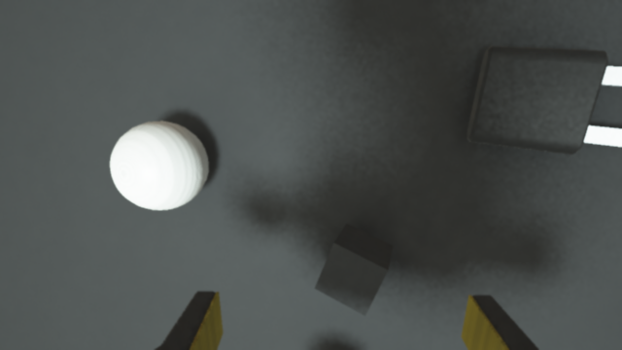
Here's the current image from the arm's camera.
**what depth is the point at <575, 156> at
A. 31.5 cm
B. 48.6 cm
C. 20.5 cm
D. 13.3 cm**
D

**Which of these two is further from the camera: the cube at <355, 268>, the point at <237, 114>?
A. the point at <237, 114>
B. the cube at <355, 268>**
A

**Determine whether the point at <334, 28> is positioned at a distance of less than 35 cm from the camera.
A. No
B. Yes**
B

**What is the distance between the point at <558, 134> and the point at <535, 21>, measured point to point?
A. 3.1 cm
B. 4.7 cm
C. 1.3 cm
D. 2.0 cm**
B

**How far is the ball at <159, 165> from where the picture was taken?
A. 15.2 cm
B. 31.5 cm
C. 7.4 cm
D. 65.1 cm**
A

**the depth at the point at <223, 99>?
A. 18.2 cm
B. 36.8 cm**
A

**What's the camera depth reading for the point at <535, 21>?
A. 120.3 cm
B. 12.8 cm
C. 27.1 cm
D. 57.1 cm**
B

